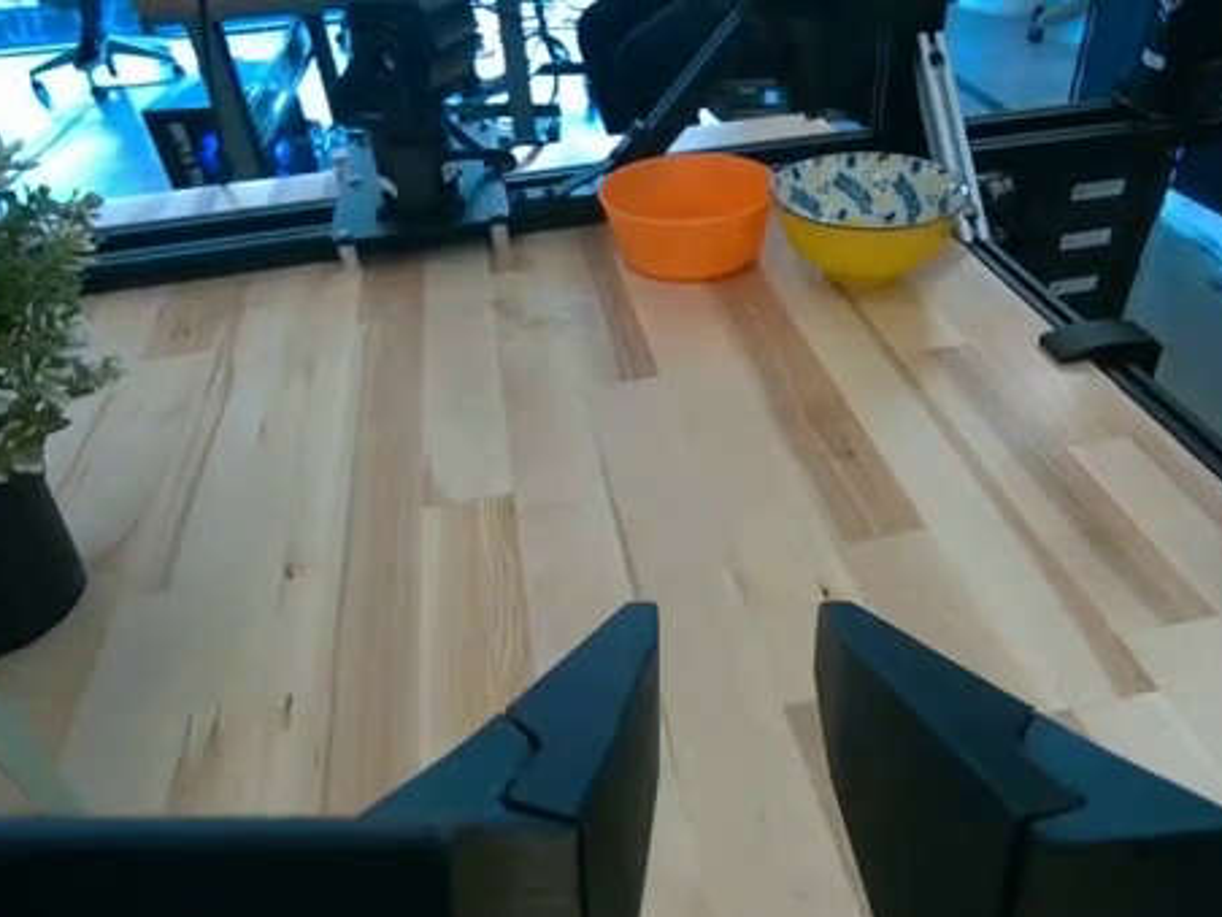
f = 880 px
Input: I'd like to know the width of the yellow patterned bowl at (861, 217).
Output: Approximately 10.3 cm
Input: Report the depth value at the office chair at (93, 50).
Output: Approximately 361.4 cm
